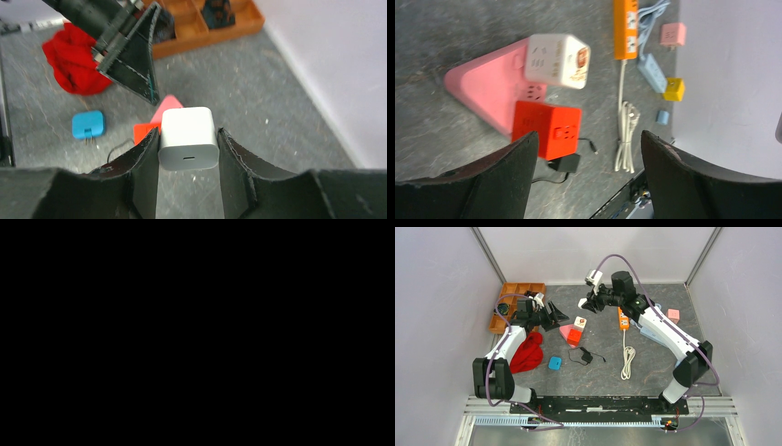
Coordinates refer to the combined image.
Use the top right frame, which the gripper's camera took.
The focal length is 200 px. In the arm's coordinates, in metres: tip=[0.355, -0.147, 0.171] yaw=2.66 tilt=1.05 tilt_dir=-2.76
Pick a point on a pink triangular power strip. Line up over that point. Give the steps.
Pink triangular power strip: pixel (481, 86)
Going straight down, the gripper lands at: (510, 115)
Gap right in the picture ≈ -0.031 m
Gap up in the picture ≈ 0.034 m
Picture right, in the arm's axes = (cos(yaw), sin(yaw)) = (cos(2.66), sin(2.66)) = (-0.886, 0.463)
Picture up, in the arm's axes = (-sin(yaw), cos(yaw)) = (-0.463, -0.886)
Move = gap right * picture right + gap up * picture up = -0.031 * (-0.886, 0.463) + 0.034 * (-0.463, -0.886) = (0.012, -0.044) m
New position = tip + move = (0.355, -0.147) + (0.012, -0.044) = (0.367, -0.191) m
Distance to move = sqrt(0.012^2 + (-0.044)^2) = 0.046 m
Lined up to begin with (within 0.02 m)? 0.046 >= 0.02, so no
